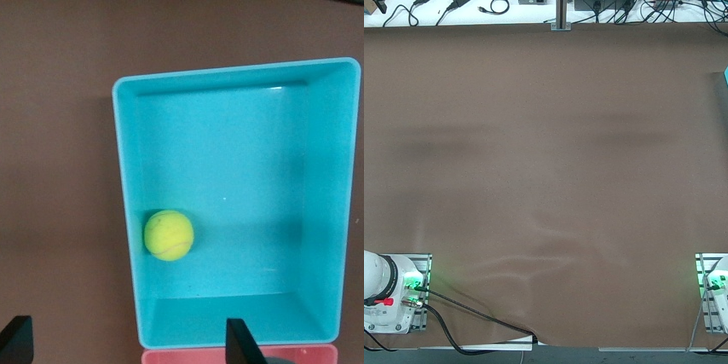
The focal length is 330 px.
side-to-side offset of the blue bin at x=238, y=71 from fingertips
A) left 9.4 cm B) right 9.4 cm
B
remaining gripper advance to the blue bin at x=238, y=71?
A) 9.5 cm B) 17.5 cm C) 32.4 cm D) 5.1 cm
B
